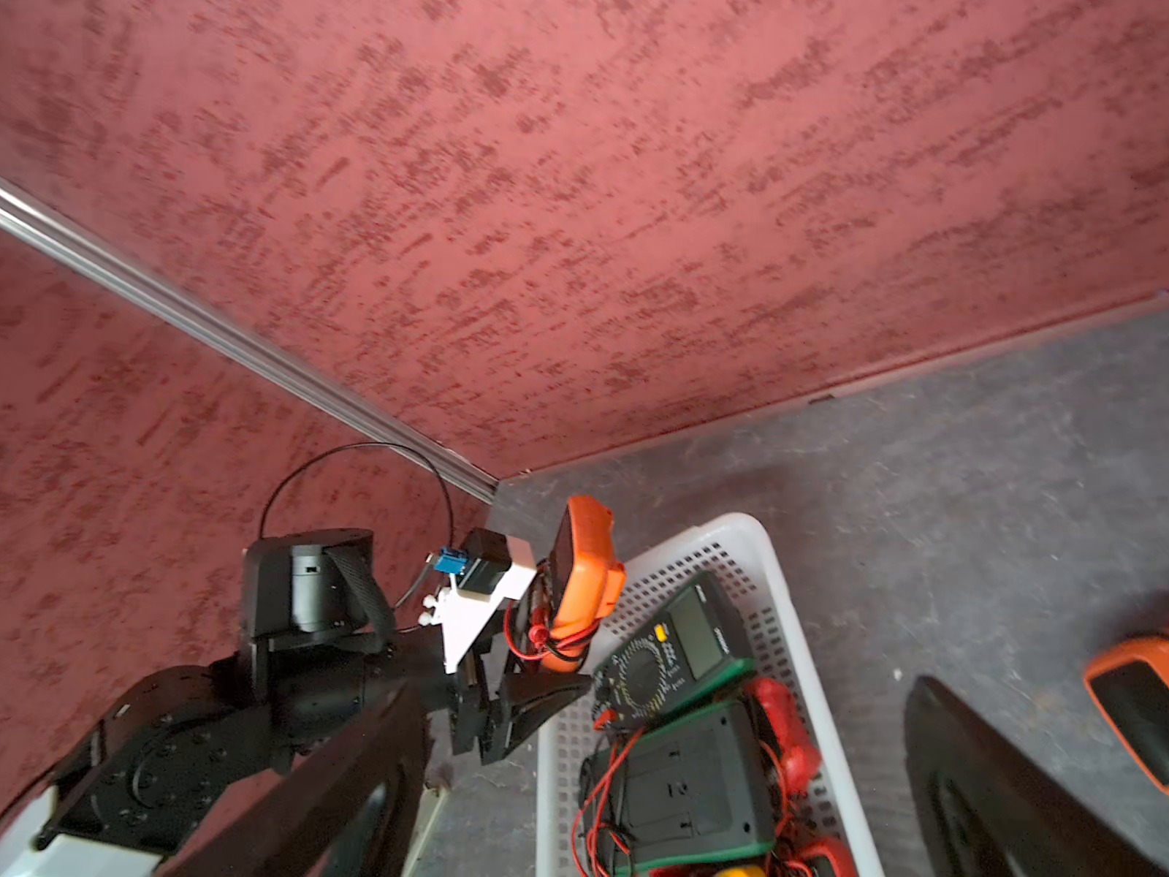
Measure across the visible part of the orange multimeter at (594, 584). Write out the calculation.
Real span ≈ 5.5 cm
Edges: (548, 583), (622, 586)
Span in pixels = √((622 − 548)² + (586 − 583)²) = 74 px
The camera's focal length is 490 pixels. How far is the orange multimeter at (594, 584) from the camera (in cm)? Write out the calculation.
Distance from the camera = focal length × real span / span in pixels = 490 × 5.5 / 74 = 36.4 cm
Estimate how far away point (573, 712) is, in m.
0.479
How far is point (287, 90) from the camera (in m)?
0.404
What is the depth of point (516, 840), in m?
0.537
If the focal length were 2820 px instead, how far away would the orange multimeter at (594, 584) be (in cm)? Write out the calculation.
Distance from the camera = focal length × real span / span in pixels = 2820 × 5.5 / 74 = 209.6 cm
